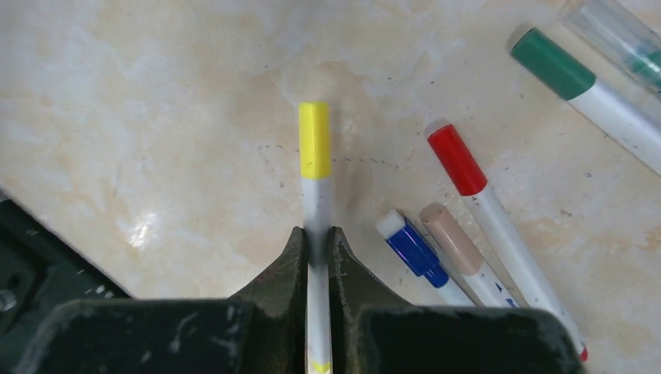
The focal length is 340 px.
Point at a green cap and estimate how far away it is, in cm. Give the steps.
Pixel: (540, 54)
Edge pixels: (520, 38), (584, 91)
Size in the image = √((584 - 520)² + (91 - 38)²) = 83 px
True size ≈ 3.1 cm
Depth = focal length × true size / size in the image = 340 × 3.1 / 83 = 12.7 cm
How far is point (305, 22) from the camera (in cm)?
14.9
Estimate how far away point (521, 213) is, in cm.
15.0
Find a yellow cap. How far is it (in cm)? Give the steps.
Pixel: (312, 111)
Edge pixels: (313, 102), (316, 179)
Size in the image = √((316 - 313)² + (179 - 102)²) = 77 px
True size ≈ 3.1 cm
Depth = focal length × true size / size in the image = 340 × 3.1 / 77 = 13.7 cm
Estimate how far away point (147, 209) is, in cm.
18.7
